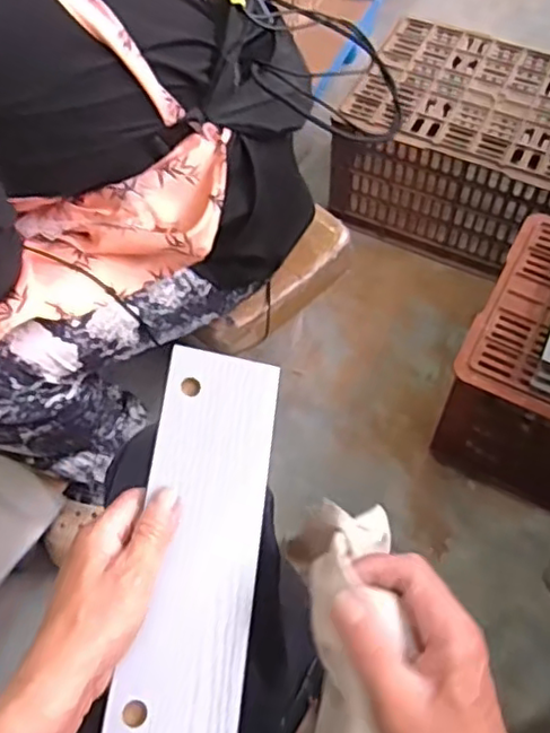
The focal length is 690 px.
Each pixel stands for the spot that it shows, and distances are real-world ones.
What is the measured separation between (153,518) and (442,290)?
823 mm

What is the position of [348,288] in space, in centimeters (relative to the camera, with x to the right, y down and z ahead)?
(12.8, -13.7, 119.3)

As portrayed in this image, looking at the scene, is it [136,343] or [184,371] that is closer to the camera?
[184,371]

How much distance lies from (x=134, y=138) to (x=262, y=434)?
32.6 cm

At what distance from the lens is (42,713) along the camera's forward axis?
382 mm

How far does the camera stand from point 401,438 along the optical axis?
41.09 inches

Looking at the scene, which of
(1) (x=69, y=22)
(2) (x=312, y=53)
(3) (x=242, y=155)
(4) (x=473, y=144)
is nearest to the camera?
(1) (x=69, y=22)

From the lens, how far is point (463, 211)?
1.095 metres

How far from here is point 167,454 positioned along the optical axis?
47.8cm

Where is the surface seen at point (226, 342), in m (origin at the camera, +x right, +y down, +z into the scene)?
(-0.063, -0.031, 0.885)

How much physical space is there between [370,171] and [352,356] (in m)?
0.309

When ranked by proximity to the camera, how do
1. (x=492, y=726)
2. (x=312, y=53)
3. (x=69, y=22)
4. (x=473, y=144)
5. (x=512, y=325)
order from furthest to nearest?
(x=312, y=53)
(x=473, y=144)
(x=512, y=325)
(x=69, y=22)
(x=492, y=726)

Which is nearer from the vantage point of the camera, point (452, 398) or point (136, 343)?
point (136, 343)

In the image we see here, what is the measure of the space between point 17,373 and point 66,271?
10.8cm

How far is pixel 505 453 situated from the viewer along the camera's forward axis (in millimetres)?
1055

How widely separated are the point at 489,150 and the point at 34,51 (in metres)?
0.679

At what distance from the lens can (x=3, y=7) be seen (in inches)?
20.47

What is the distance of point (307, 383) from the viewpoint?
3.661 feet

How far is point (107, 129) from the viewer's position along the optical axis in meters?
0.632

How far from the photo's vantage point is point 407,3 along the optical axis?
1437 mm

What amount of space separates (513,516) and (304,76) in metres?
0.657

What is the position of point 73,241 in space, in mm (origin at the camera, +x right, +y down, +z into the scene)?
(-206, -129, 700)
